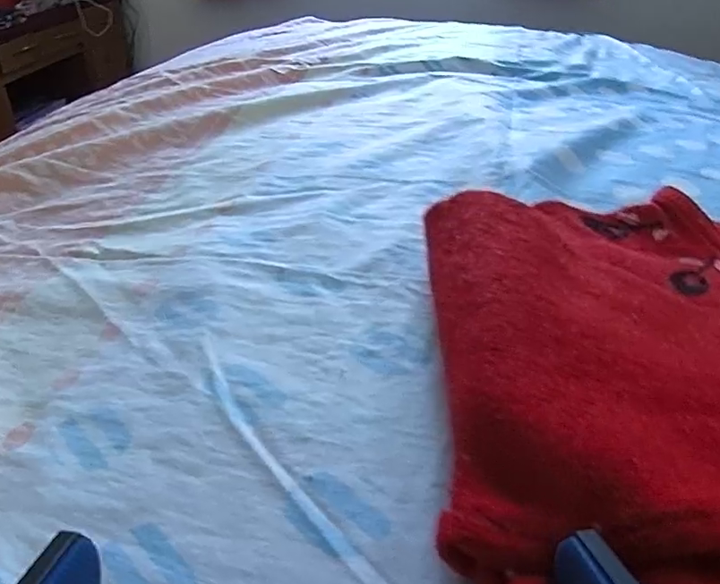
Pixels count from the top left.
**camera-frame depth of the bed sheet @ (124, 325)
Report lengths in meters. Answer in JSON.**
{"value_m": 0.213}

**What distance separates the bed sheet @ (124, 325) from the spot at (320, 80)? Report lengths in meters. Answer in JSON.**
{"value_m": 0.448}

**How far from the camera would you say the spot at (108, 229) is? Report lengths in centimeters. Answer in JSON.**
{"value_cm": 29.1}

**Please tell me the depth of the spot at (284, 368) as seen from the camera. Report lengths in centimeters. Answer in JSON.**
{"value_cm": 18.8}

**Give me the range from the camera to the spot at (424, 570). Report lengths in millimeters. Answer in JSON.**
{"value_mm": 121}

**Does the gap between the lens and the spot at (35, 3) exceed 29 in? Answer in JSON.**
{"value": true}

